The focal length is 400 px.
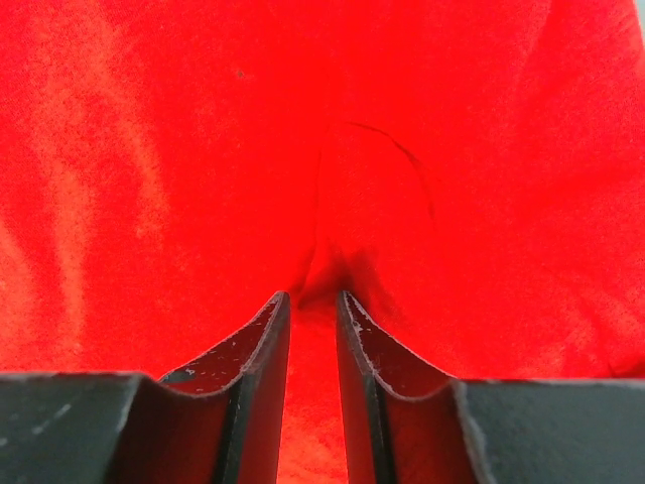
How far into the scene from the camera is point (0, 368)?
0.497 feet

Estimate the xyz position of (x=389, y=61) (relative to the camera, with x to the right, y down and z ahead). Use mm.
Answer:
(22, -60, 129)

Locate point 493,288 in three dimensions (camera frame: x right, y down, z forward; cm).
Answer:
(7.1, 1.8, 16.3)

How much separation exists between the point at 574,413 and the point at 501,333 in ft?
0.50

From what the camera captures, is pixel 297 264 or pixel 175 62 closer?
pixel 175 62

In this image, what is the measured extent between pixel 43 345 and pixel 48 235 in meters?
0.05

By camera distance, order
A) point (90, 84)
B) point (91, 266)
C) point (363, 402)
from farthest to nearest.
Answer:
point (91, 266), point (90, 84), point (363, 402)

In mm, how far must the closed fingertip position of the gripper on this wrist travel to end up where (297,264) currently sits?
14

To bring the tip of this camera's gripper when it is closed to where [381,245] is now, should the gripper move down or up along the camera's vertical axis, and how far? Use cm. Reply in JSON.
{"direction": "up", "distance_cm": 2.0}

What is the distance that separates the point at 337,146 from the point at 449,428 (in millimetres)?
113

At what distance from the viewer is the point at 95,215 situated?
13.6 centimetres

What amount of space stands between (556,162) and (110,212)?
6.40 inches

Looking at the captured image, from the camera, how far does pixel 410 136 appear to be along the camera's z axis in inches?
5.48

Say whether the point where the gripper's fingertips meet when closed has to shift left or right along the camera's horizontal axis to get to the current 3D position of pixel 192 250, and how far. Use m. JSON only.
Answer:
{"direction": "left", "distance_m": 0.044}

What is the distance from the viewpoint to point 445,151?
0.14 meters

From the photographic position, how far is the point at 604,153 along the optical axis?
145 mm

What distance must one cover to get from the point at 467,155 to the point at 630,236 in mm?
78

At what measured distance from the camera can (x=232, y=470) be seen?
0.198ft

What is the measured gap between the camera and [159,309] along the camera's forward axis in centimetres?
15.1

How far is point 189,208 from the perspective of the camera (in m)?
0.14

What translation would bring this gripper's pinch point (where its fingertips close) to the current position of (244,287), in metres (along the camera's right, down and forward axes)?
(-0.026, -0.004, 0.003)

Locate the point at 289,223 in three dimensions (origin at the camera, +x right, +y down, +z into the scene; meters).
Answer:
(-0.012, -0.008, 0.145)

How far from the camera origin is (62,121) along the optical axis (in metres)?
0.12

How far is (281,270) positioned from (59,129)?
0.285 ft

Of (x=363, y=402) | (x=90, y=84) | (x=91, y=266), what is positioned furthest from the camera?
(x=91, y=266)
